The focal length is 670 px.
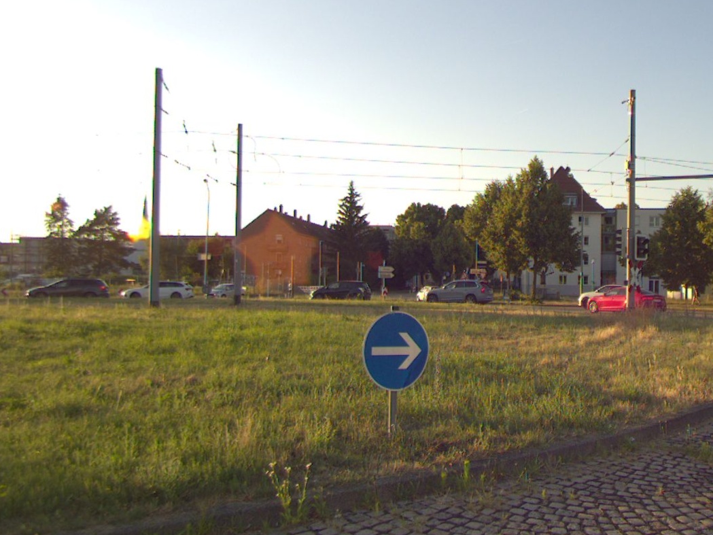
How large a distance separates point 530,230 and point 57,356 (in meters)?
49.6

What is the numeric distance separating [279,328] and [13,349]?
4.04m

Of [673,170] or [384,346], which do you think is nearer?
[384,346]

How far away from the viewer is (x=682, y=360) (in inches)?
365

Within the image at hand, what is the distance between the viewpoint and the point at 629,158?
978 inches

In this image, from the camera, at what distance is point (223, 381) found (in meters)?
7.19

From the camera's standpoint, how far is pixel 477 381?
7.38 metres

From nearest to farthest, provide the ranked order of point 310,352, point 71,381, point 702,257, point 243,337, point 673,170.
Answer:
point 71,381
point 310,352
point 243,337
point 673,170
point 702,257

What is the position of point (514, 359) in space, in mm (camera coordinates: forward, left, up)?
(9470, -2295, -1279)

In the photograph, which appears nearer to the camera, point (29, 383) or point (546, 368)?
point (29, 383)

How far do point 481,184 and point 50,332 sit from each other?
6038 cm

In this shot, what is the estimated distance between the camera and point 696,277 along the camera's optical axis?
55.5 metres

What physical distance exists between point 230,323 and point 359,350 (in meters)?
9.29

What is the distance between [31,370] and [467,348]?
577cm

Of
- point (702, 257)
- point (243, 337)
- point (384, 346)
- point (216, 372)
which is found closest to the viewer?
point (384, 346)

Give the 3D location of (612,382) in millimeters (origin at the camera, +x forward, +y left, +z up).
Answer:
(7311, -2922, -1270)

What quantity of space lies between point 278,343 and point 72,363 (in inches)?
113

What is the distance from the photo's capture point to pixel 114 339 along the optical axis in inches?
427

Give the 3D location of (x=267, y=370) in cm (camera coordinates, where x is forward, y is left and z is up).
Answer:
(770, 95, -111)

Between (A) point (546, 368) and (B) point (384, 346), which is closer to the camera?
(B) point (384, 346)

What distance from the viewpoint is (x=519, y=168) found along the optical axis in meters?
58.3

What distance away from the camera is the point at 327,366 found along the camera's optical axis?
26.4 feet

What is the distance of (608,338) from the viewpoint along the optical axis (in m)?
12.6
